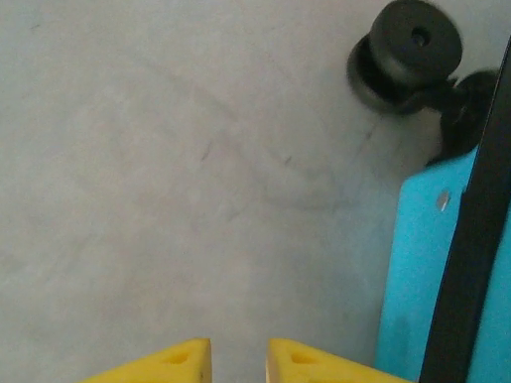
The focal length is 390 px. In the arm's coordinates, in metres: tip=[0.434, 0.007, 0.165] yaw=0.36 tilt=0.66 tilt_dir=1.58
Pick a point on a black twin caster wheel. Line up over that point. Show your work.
Black twin caster wheel: pixel (402, 64)
Where the gripper would land: (176, 310)
Gap right in the image ≈ 0.122 m
Gap up in the image ≈ 0.140 m
Image right, in the arm's axes = (cos(yaw), sin(yaw)) = (cos(0.36), sin(0.36)) = (0.936, 0.352)
Image up, in the arm's axes = (-sin(yaw), cos(yaw)) = (-0.352, 0.936)
Move = gap right × image right + gap up × image up = 0.122 × (0.936, 0.352) + 0.140 × (-0.352, 0.936) = (0.065, 0.174) m
Target = tip + move = (0.434, 0.007) + (0.065, 0.174) = (0.499, 0.181) m
Distance to move = √(0.065² + 0.174²) = 0.186 m
Lined up before the move (within 0.02 m)? 0.186 ≥ 0.02, so no
